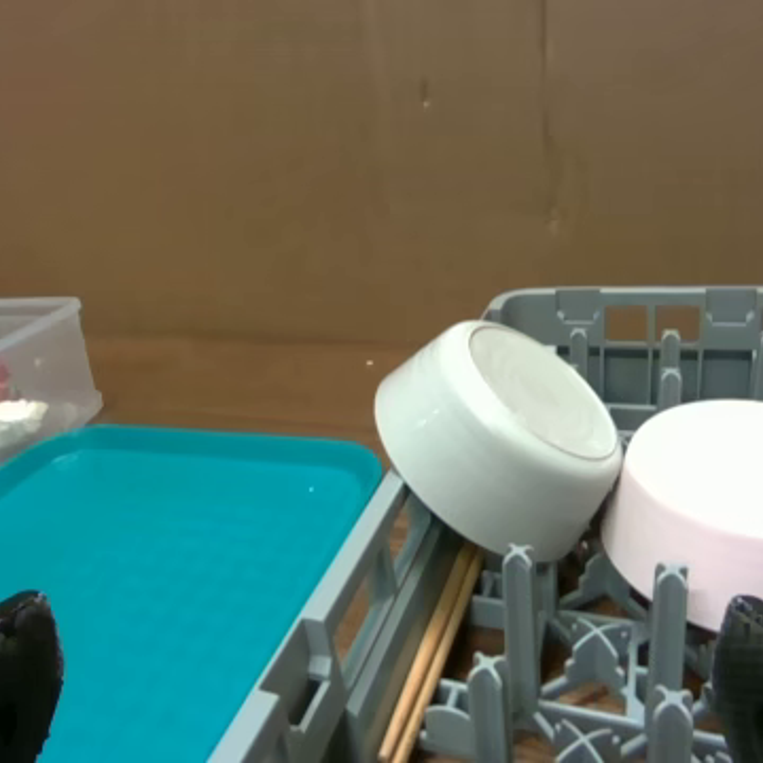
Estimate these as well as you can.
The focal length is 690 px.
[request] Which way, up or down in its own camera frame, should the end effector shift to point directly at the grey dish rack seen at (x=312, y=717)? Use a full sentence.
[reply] In this camera frame, the fingers aim at the grey dish rack seen at (x=312, y=717) once they move down.
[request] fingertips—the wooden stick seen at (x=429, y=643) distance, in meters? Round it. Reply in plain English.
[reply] Distance from the fingertips to the wooden stick seen at (x=429, y=643): 0.21 m.
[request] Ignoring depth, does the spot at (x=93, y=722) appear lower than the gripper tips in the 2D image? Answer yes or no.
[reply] Yes.
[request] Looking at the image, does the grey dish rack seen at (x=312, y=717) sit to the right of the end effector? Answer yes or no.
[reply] No.
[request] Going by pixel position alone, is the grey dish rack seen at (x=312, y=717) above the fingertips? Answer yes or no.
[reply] No.
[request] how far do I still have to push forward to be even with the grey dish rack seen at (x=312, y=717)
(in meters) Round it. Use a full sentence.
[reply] In the gripper's forward direction, the gap from the tips to the grey dish rack seen at (x=312, y=717) measures 0.08 m.
